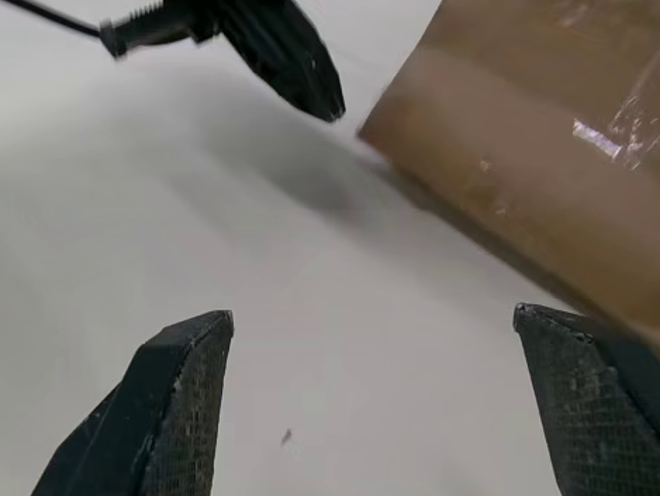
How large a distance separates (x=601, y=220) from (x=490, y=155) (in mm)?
63

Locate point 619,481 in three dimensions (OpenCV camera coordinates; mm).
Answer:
(36, 29, 68)

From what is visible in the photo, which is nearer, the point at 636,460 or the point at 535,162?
the point at 636,460

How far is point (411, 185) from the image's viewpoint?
1.088 feet

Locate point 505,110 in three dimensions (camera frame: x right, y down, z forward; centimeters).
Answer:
(9.0, -7.0, 29.0)

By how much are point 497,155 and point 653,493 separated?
24.3 centimetres

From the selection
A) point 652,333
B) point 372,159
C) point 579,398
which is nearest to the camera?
point 579,398

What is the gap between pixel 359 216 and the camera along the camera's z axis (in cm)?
31.0

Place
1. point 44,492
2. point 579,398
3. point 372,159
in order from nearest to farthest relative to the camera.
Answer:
1. point 44,492
2. point 579,398
3. point 372,159

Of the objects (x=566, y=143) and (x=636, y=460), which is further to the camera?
(x=566, y=143)

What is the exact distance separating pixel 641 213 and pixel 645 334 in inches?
2.15

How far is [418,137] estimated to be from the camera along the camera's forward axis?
1.039 ft

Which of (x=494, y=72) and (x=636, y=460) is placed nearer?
(x=636, y=460)

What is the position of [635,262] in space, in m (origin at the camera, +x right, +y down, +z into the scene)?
(0.137, 0.007, 0.251)

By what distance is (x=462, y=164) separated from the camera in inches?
11.81

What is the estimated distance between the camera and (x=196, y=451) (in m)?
0.077

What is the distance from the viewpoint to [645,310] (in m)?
0.250

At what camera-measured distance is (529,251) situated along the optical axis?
0.281m

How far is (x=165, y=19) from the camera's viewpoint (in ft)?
0.871

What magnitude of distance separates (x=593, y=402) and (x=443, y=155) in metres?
0.244

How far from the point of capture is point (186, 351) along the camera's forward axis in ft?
0.253

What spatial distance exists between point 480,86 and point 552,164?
58 millimetres

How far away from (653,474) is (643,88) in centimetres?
24.8
